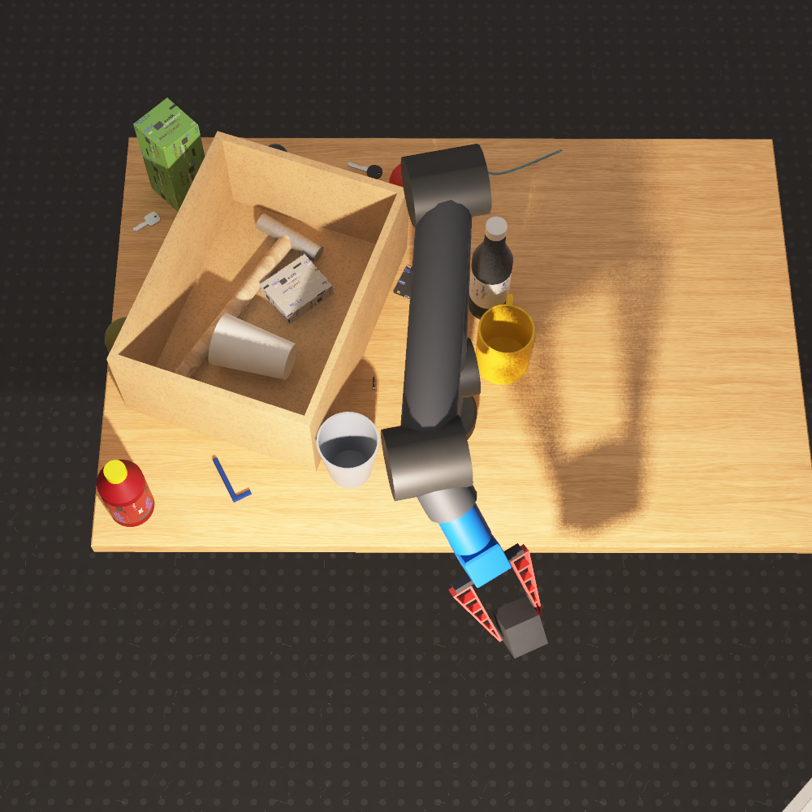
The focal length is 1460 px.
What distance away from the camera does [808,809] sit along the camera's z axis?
237.5cm

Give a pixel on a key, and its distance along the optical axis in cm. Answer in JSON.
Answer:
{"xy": [149, 221], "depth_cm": 229.4}

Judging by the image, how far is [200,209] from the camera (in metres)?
2.16

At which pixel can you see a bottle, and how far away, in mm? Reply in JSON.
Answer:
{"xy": [490, 269], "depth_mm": 2092}

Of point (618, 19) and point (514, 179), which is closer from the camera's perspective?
point (514, 179)

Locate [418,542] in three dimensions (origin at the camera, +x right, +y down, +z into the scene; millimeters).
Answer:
(18, 195, 2083)

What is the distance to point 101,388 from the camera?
2989 mm

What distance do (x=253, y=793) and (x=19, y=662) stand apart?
20.27 inches

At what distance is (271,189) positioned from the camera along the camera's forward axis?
7.349 feet

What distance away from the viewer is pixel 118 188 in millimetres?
3186

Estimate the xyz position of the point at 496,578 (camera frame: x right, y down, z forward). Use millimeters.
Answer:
(176, 335, 2827)

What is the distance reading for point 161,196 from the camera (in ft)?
7.59

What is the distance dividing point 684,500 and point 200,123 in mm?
1627

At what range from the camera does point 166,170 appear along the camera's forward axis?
7.212 feet

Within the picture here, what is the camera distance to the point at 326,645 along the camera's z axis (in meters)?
2.77

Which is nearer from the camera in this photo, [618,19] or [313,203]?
[313,203]

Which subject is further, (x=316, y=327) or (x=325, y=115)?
(x=325, y=115)

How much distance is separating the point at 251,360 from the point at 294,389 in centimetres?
8.7

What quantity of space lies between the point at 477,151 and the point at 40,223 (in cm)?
175.9
